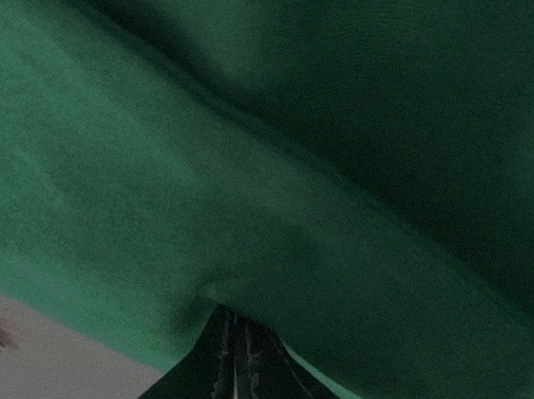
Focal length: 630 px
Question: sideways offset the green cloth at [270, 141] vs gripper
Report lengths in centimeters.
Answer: 0.6 cm right

